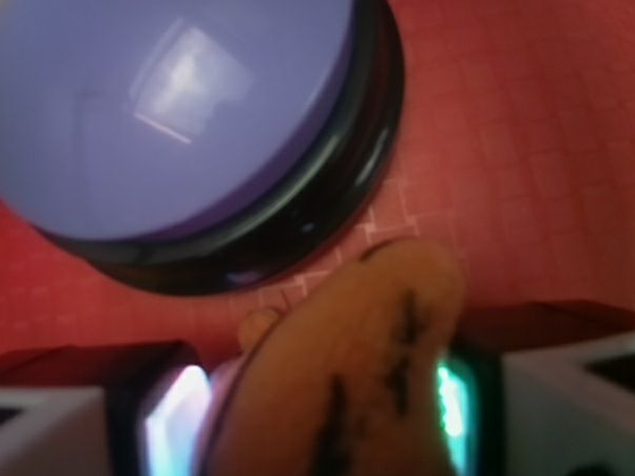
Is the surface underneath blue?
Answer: No, it's red
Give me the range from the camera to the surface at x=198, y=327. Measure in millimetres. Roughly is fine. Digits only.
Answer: 77
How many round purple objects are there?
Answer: Just one
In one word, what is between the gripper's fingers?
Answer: Toy
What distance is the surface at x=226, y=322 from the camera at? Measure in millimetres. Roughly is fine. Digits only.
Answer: 76
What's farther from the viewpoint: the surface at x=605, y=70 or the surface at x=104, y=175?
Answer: surface at x=605, y=70
